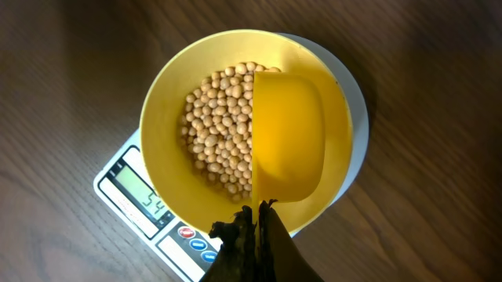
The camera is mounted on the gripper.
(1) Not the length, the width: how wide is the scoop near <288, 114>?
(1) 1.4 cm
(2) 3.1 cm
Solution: 2
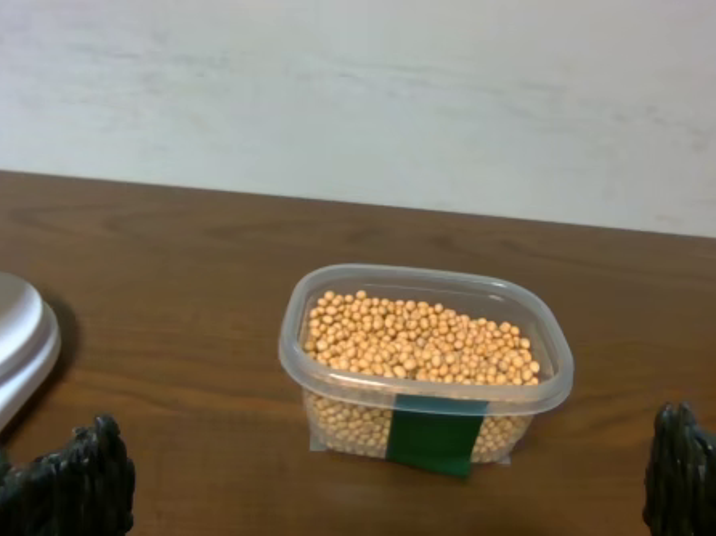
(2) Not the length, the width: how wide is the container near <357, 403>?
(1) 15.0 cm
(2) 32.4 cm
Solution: 1
